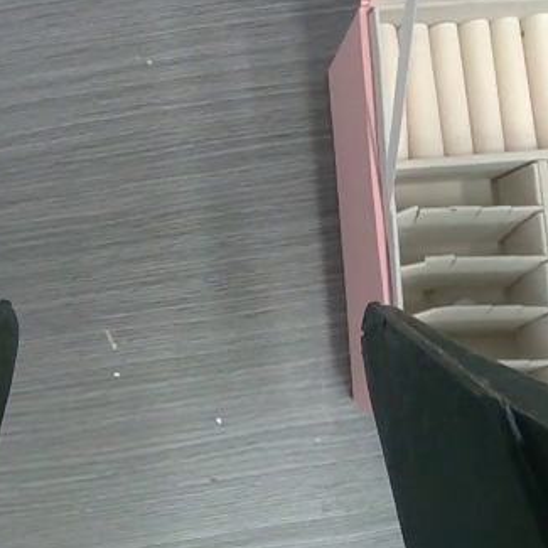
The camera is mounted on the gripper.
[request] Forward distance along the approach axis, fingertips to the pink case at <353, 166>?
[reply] 13.0 centimeters.
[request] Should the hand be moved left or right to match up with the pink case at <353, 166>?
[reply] The answer is right.
